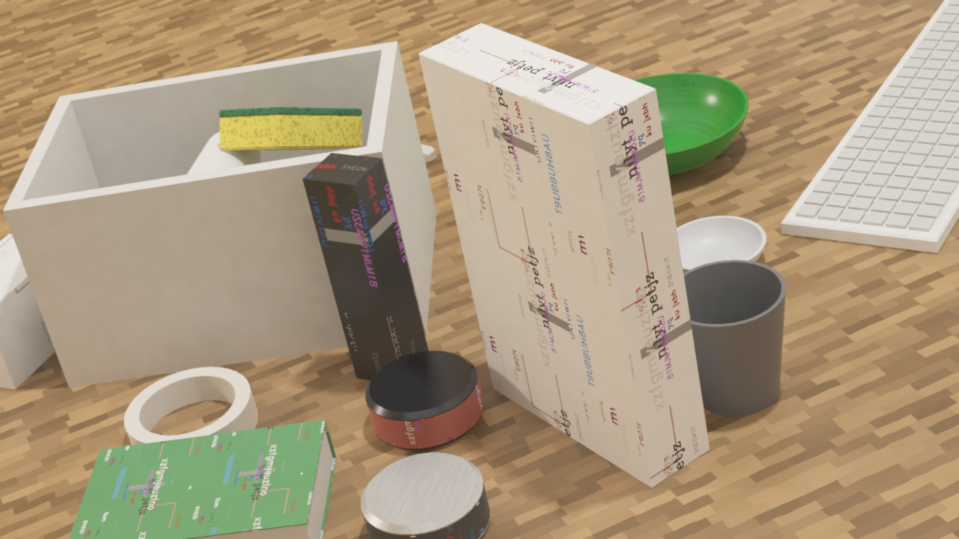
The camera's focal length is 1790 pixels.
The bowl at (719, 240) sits 1.5 m from the camera.
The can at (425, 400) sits 1.3 m from the camera.
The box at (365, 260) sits 1.3 m from the camera.
